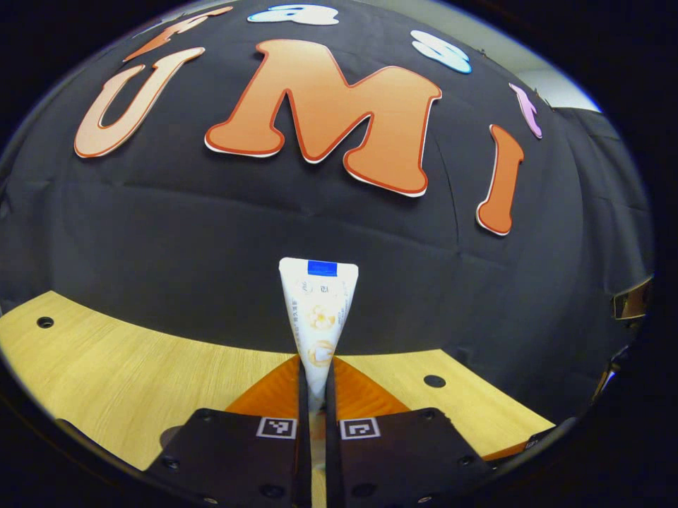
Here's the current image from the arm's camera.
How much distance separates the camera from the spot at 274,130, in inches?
It's roughly 11.2in from the lens.
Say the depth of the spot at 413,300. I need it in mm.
Maybe 446mm.
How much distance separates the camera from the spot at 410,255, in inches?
16.3in.
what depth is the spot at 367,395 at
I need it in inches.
Roughly 3.4in.
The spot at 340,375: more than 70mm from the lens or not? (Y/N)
Y.
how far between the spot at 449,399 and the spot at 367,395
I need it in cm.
Roughly 45.5cm.
